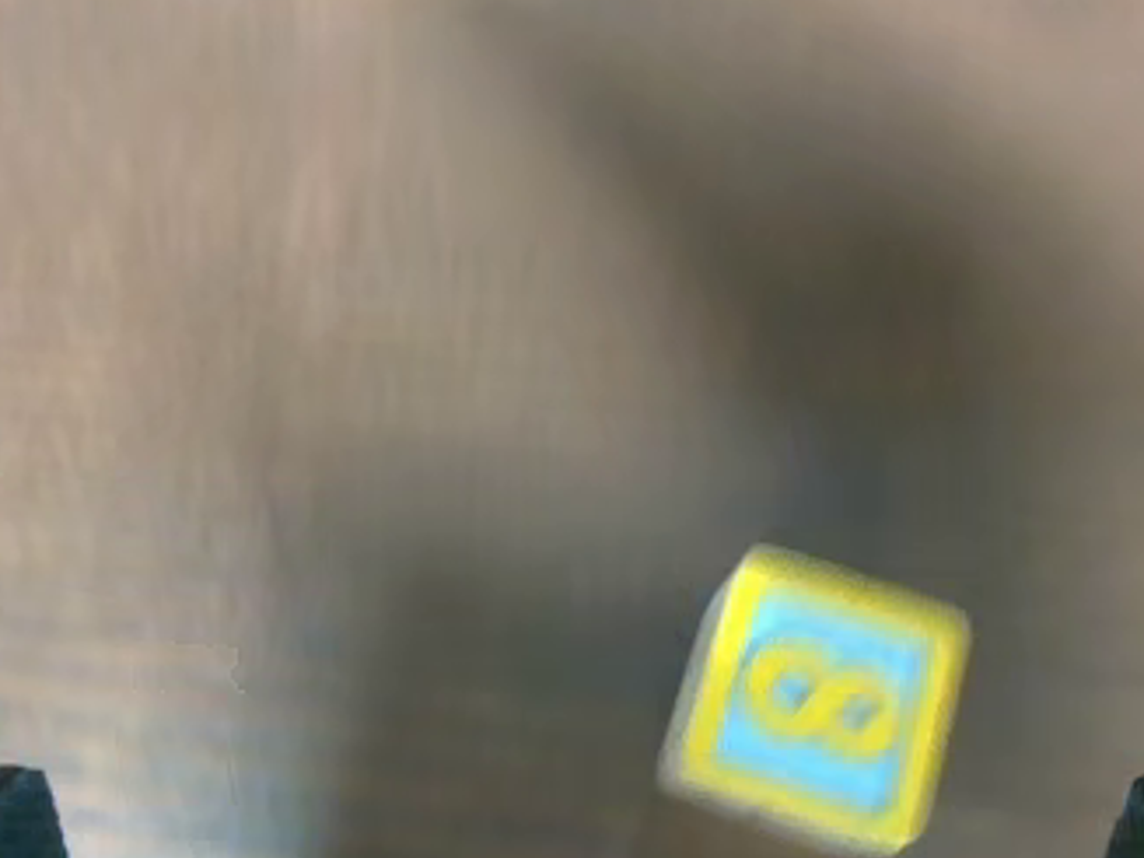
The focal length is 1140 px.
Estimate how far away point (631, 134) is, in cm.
21.0
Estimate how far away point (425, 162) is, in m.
0.207
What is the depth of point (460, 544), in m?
0.183
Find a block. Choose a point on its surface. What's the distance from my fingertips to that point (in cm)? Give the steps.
Where the fingertips would meet: at (560, 831), depth: about 9.5 cm
Block: at (830, 653), depth: about 14.9 cm
Forward = object depth - fingertip depth = 14.9 - 9.5 = 5.4 cm
Right of the fingertips: about 3.5 cm
Down from the fingertips: about -0.4 cm
Distance = sqrt(forward^2 + right^2 + down^2) = sqrt(5.4^2 + 3.5^2 + (-0.4)^2) = 6.4 cm
